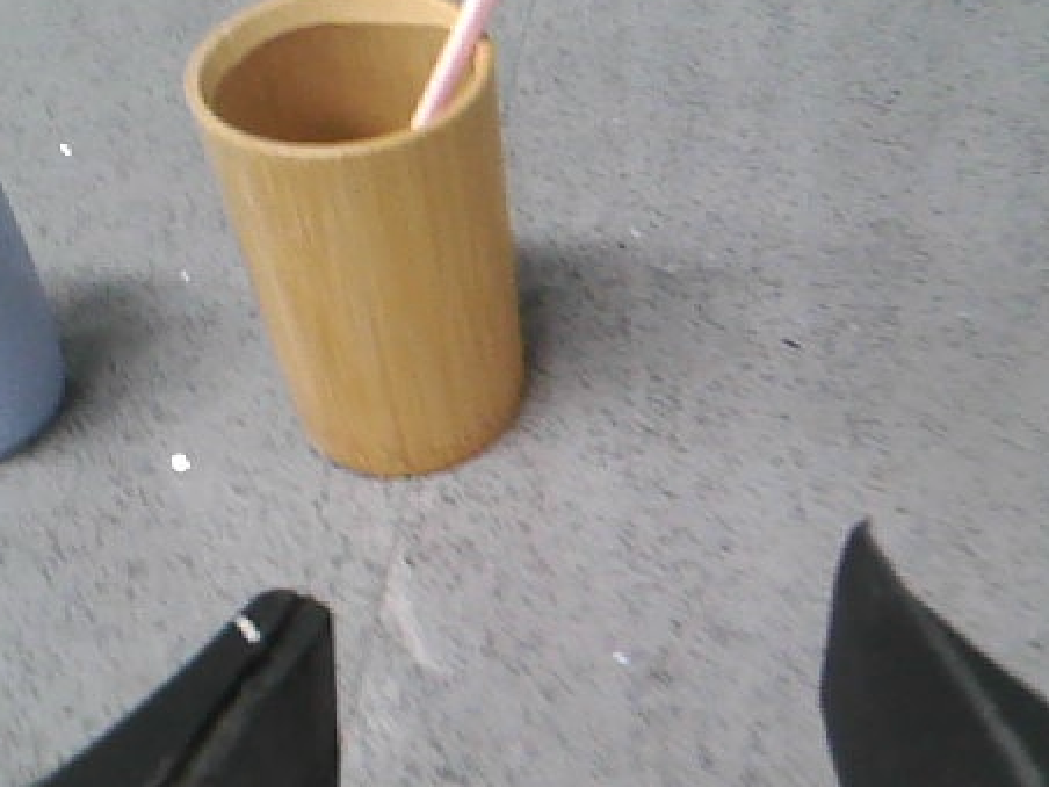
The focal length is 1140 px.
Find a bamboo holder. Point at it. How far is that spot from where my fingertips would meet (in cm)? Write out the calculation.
Where the fingertips would meet: at (579, 665), depth ≈ 11.7 cm
Bamboo holder: at (374, 226), depth ≈ 29.4 cm
Ahead = object depth − fingertip depth = 29.4 − 11.7 = 17.7 cm
Right of the fingertips ≈ -4.8 cm
Down from the fingertips ≈ -6.4 cm
Total distance = √(ahead² + right² + down²) = √(17.7² + (-4.8)² + (-6.4)²) = 19.4 cm
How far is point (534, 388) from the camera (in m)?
0.395
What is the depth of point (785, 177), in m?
0.466
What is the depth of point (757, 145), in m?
0.482
